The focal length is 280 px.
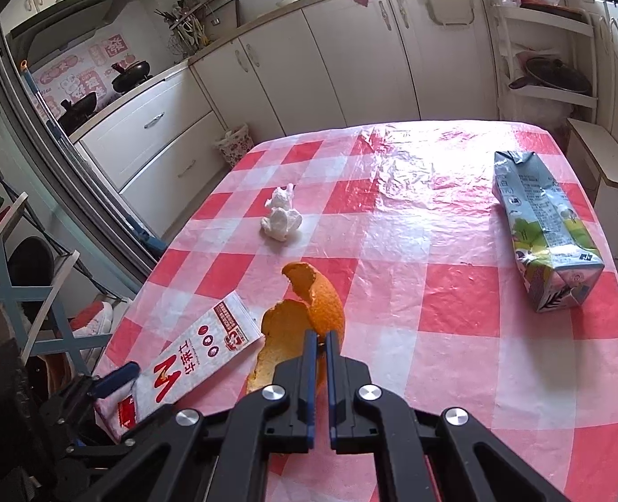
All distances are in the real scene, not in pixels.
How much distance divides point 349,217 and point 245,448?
0.749 feet

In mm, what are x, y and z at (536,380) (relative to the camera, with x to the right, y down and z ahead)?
(131, 72, 105)

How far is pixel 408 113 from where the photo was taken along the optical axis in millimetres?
1095

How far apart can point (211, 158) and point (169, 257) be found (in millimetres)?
1323

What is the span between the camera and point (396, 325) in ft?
0.557

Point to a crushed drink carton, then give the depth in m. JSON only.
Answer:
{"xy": [545, 236], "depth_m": 0.128}

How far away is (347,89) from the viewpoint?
3.677 ft

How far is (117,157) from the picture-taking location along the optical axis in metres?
0.988

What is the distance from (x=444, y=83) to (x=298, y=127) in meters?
0.790

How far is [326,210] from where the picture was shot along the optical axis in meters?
0.280

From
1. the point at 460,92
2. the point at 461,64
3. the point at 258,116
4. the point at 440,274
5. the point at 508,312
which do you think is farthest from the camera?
the point at 258,116

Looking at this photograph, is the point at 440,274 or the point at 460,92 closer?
the point at 440,274

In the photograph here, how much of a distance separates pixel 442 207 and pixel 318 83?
120.2 centimetres

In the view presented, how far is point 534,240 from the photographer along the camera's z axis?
13.2 centimetres

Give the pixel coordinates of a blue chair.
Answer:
[10,290]

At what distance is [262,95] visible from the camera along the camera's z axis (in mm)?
1293

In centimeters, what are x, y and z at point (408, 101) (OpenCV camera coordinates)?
(43.3, -67.7, 104.6)

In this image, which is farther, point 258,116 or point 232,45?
point 258,116

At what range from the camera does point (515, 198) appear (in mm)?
155
